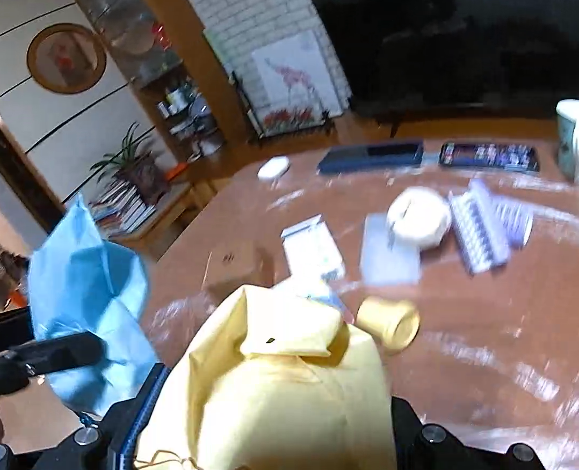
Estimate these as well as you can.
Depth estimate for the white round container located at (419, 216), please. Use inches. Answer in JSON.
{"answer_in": 10.6}
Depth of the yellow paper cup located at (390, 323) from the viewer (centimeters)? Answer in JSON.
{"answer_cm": 22.4}
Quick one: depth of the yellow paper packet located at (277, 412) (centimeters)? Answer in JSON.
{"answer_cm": 6.5}
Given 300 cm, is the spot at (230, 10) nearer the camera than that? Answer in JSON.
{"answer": true}
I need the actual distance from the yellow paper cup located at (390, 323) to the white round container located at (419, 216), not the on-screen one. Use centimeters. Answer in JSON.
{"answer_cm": 10.1}
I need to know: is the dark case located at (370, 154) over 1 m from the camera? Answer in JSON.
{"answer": false}
